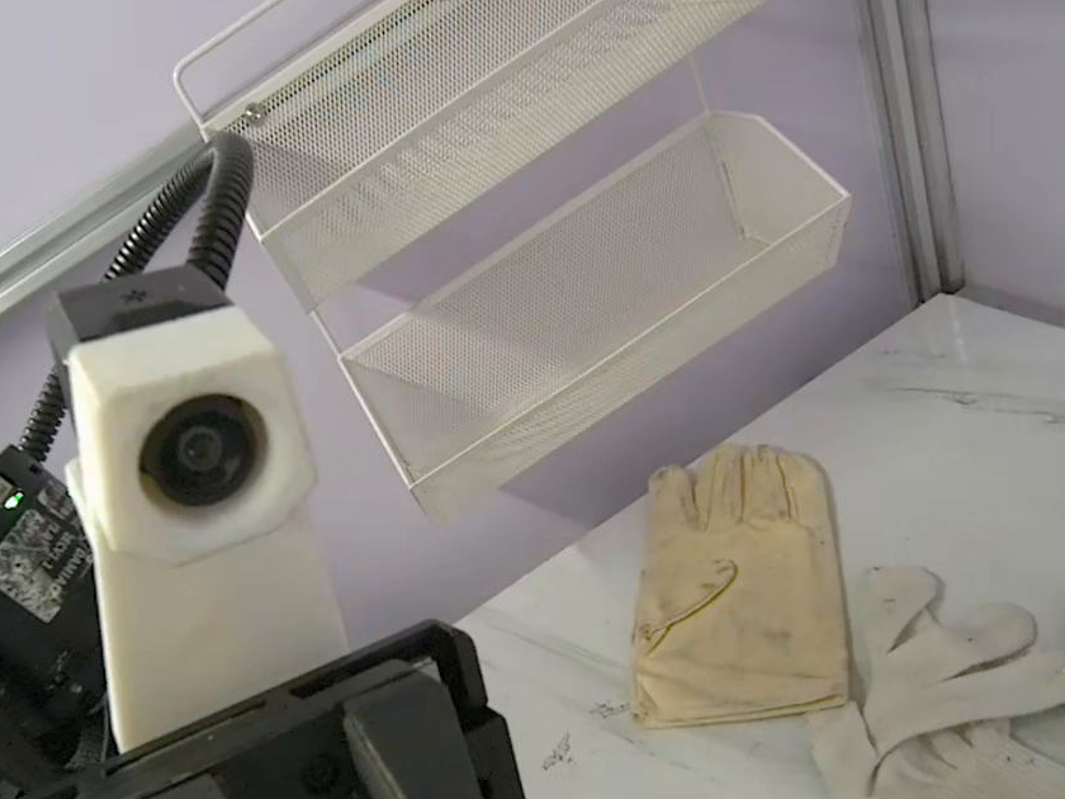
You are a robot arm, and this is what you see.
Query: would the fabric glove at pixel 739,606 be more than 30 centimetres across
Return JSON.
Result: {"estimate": false}
